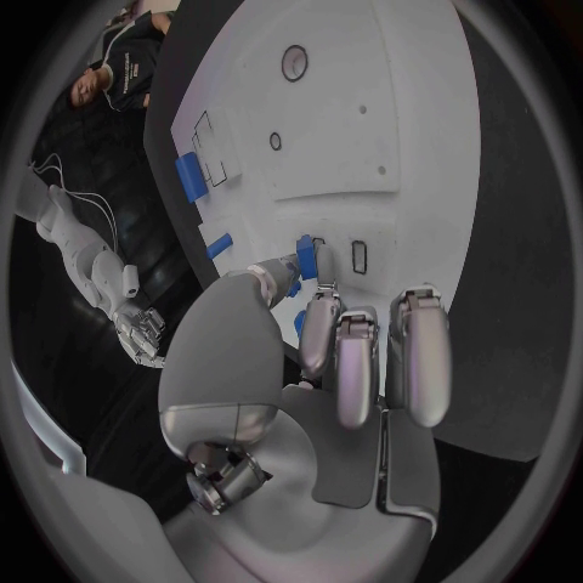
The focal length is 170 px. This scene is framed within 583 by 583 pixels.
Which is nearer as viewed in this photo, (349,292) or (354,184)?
(354,184)

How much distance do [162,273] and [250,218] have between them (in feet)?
3.287

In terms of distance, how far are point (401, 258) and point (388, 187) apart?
0.145 feet

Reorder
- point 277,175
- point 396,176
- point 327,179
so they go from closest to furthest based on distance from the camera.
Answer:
point 396,176 < point 327,179 < point 277,175

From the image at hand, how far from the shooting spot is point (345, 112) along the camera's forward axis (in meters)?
0.074

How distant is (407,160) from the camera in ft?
0.238

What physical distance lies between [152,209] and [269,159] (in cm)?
97.0

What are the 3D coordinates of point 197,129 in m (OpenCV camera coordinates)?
(-0.112, -0.152, 0.134)

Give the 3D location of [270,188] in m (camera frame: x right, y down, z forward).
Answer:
(-0.022, -0.077, 0.139)

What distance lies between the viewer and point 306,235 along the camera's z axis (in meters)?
0.136

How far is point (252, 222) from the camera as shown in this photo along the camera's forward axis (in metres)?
0.191

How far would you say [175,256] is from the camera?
2.839ft

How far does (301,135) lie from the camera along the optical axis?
0.097 metres

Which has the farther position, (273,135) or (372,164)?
(273,135)

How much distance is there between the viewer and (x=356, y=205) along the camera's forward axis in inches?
4.29

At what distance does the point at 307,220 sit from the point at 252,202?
80mm

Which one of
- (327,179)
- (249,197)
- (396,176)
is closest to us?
(396,176)

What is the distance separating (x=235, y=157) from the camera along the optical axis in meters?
0.148

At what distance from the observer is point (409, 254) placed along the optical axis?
0.328 ft

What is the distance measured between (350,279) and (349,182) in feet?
0.214

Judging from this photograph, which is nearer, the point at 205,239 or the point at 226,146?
the point at 226,146

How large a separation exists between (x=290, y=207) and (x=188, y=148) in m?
0.204

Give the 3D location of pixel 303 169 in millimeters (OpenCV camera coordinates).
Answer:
(6, -75, 111)
